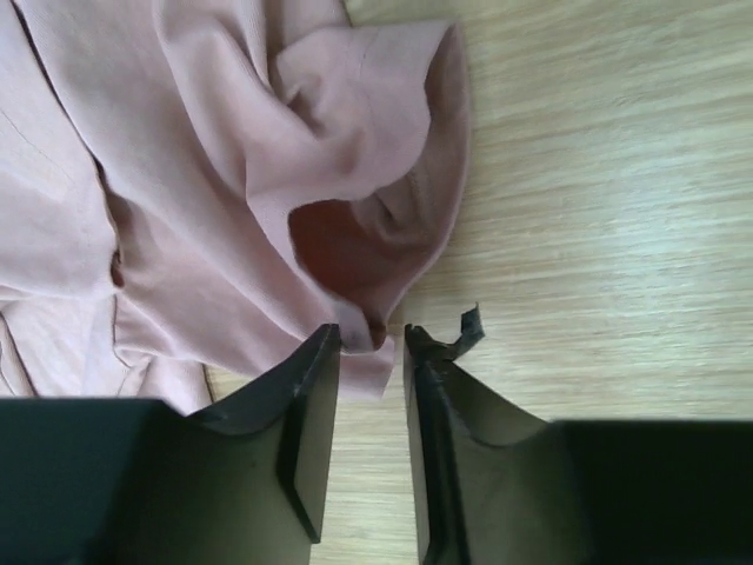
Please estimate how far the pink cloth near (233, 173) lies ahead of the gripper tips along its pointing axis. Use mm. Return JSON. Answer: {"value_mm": 40}
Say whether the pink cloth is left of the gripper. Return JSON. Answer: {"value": true}
